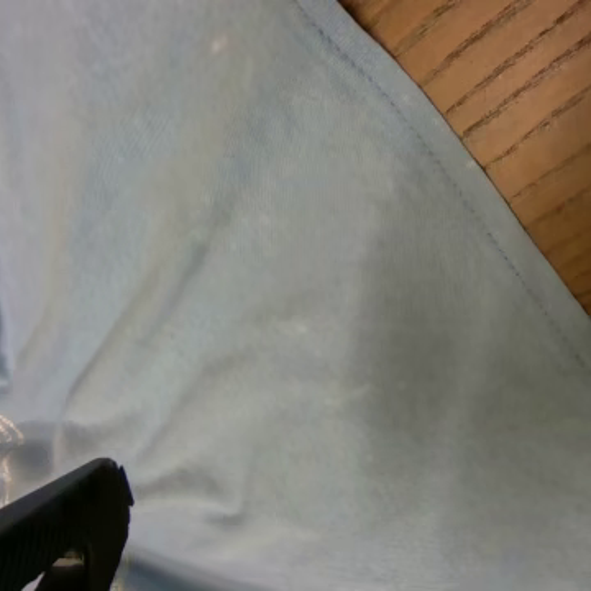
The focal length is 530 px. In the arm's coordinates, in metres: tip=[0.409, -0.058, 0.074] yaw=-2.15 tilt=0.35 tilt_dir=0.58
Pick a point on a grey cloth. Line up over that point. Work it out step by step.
Grey cloth: at (207, 281)
Going straight down, the gripper lands at: (459, 333)
Gap right in the image ≈ -0.095 m
Gap up in the image ≈ 0.007 m
Image right, in the arm's axes = (cos(yaw), sin(yaw)) = (cos(-2.15), sin(-2.15)) = (-0.547, -0.837)
Image up, in the arm's axes = (-sin(yaw), cos(yaw)) = (0.837, -0.547)
Move = gap right · image right + gap up · image up = -0.095 · (-0.547, -0.837) + 0.007 · (0.837, -0.547) = (0.058, 0.076) m
Target = tip + move = (0.409, -0.058) + (0.058, 0.076) = (0.467, 0.018) m
Length of the move = √(0.058² + 0.076²) = 0.096 m
Lined up to begin with (within 0.02 m)? 0.096 ≥ 0.02, so no
